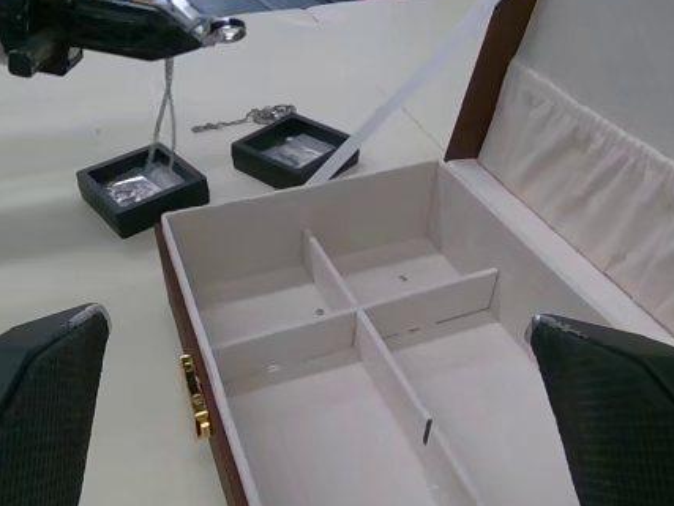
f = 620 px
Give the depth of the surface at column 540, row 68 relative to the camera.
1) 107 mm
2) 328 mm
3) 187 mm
2
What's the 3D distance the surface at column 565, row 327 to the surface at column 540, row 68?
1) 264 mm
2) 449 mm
1
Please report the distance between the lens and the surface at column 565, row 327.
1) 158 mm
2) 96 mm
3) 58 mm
2
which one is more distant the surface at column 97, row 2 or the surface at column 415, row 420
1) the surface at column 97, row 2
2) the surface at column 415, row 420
1
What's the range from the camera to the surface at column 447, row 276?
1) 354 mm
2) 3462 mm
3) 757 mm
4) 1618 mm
1
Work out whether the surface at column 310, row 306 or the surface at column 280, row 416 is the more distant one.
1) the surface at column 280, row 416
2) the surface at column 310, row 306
2
